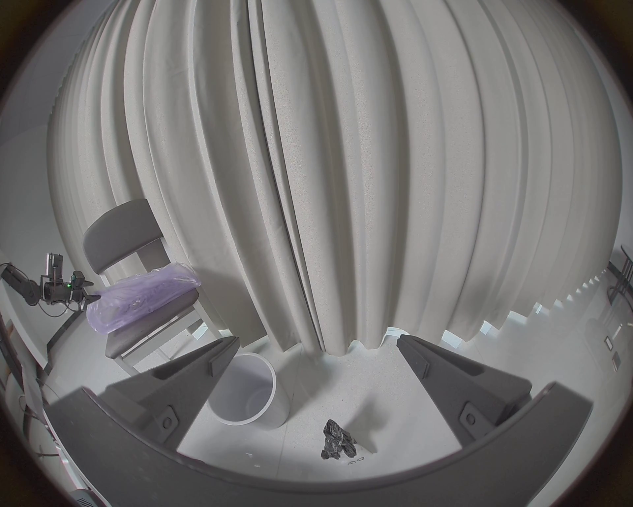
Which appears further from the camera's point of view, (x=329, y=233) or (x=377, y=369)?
(x=377, y=369)

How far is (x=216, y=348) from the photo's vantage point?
0.069 meters

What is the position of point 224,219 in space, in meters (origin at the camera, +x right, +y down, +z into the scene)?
(-0.248, -0.092, 0.422)

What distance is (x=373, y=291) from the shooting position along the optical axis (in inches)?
19.78

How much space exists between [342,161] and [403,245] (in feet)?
1.029

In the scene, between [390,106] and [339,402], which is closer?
[390,106]

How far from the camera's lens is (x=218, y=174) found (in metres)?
0.368

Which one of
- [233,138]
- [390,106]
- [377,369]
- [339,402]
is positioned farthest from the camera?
[377,369]

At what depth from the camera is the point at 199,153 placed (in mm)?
414

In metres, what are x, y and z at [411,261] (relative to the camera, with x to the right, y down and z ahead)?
(0.309, 0.025, 0.506)

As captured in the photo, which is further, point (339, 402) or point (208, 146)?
point (339, 402)

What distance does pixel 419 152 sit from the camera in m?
0.356

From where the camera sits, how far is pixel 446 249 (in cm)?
40.4

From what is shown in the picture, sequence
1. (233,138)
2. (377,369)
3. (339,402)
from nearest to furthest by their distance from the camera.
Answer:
(233,138) → (339,402) → (377,369)

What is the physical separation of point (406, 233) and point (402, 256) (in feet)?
0.264

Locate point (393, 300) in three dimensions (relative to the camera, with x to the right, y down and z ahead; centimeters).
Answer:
(30.1, 18.1, 60.8)

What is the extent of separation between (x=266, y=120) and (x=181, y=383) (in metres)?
0.418

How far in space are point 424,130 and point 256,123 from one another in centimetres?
39.4

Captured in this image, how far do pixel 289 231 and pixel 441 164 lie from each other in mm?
418

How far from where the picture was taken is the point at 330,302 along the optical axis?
0.503 meters

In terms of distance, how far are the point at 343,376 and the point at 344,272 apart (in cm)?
43.6

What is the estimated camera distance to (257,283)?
524 millimetres

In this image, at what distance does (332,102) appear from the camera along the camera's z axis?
1.055 feet
